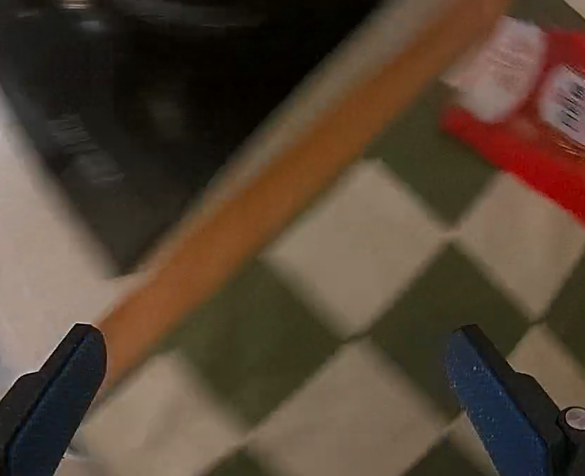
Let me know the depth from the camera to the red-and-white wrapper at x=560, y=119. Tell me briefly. Roughly 9.5 inches.
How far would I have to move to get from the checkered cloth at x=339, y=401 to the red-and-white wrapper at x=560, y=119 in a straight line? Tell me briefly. That's roughly 9.0 inches.
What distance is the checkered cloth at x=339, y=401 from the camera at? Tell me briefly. 8.5 inches or so.
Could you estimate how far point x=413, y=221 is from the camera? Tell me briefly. It's roughly 9.2 inches from the lens.
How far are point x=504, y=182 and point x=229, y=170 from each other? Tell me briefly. About 6.6 inches, straight-line.
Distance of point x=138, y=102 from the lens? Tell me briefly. It's 10.2 inches away.
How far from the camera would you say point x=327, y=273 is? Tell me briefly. Depth: 9.1 inches.
